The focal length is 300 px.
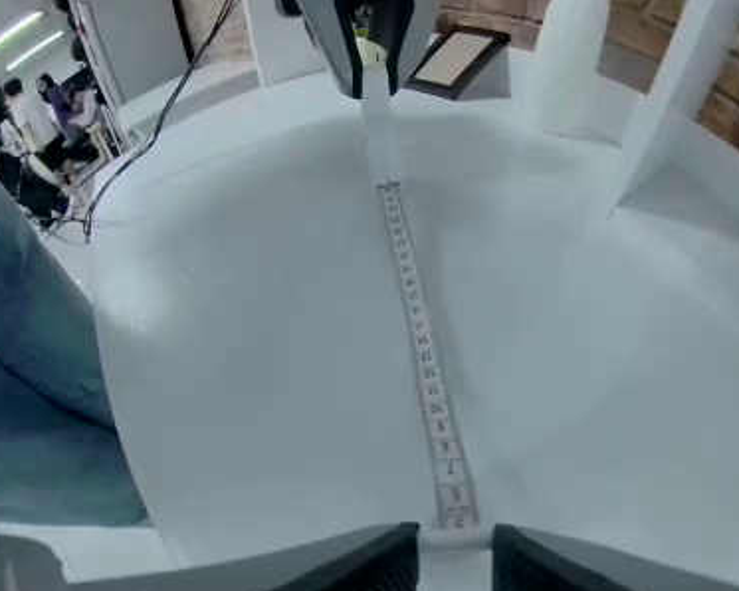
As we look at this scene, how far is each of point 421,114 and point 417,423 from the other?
1.311 ft

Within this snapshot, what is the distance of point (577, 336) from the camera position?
0.482 feet

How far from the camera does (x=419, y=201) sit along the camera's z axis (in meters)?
0.250

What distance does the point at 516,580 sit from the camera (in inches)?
2.23

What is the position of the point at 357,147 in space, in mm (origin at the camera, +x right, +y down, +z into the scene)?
(-18, -161, 335)

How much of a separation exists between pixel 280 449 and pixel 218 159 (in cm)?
36.8

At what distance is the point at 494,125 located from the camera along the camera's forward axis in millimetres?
351

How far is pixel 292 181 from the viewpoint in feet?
0.987

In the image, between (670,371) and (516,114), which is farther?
(516,114)

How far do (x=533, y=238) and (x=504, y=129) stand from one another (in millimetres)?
216

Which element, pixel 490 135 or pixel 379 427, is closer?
pixel 379 427

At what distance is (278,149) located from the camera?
1.180 feet

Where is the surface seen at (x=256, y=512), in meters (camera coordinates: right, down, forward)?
(-0.057, 0.092, 0.114)

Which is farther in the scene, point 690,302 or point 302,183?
point 302,183

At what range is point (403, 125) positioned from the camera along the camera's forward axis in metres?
0.364

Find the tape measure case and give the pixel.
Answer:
(373,56)

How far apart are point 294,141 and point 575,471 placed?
42.1 cm

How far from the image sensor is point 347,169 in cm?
30.2
